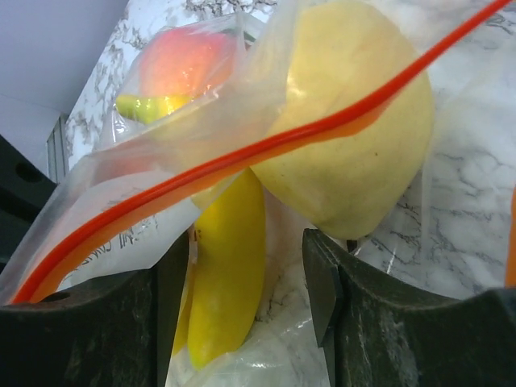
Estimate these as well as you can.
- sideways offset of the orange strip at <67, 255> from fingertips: 1.9 inches to the left.
